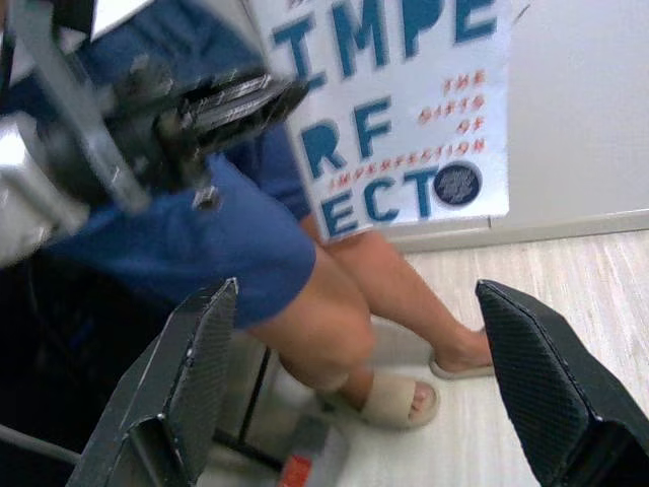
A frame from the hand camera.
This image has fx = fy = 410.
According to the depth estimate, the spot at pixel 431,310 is 67.0 centimeters from the camera.
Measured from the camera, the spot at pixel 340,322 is 47.6 centimeters away.
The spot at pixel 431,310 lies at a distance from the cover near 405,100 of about 48.4 centimeters.
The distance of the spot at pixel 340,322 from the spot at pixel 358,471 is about 47.0 centimeters.
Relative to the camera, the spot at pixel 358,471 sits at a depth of 78.5 centimeters.
